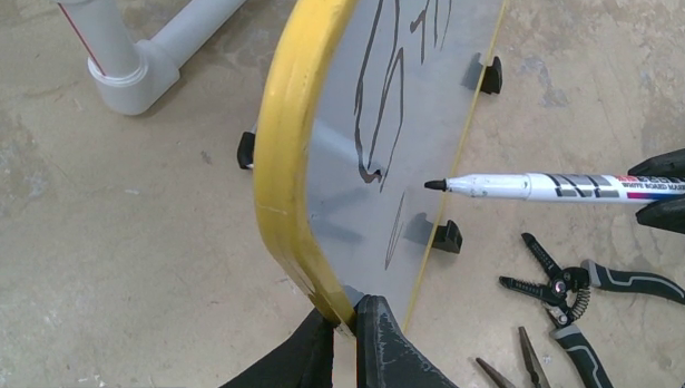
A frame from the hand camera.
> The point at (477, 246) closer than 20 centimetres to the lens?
no
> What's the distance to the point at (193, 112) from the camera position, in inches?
approximately 14.0 inches
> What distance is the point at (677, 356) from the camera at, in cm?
approximately 35.9 centimetres
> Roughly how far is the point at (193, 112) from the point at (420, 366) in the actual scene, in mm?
approximately 309 millimetres
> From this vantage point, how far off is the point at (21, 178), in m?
approximately 0.321 metres
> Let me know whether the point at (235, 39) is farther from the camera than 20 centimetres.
yes
